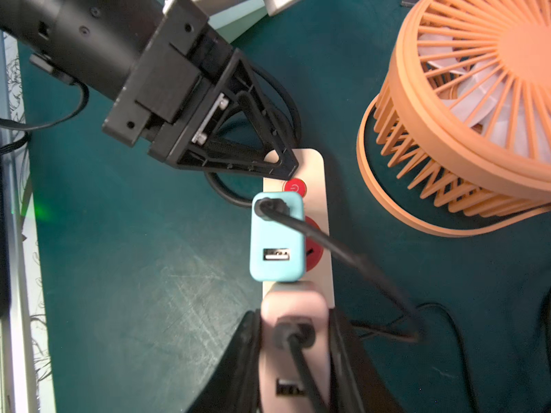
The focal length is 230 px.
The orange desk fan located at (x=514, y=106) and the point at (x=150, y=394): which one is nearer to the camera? orange desk fan located at (x=514, y=106)
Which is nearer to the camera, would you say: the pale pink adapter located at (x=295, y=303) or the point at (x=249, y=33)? pale pink adapter located at (x=295, y=303)
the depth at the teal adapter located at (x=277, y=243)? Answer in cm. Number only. 9.3
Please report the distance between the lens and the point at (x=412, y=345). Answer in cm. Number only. 16.4
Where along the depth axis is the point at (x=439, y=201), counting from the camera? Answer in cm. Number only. 17.1
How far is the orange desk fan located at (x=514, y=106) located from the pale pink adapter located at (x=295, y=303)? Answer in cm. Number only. 14.5
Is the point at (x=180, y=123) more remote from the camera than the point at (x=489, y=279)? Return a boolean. false
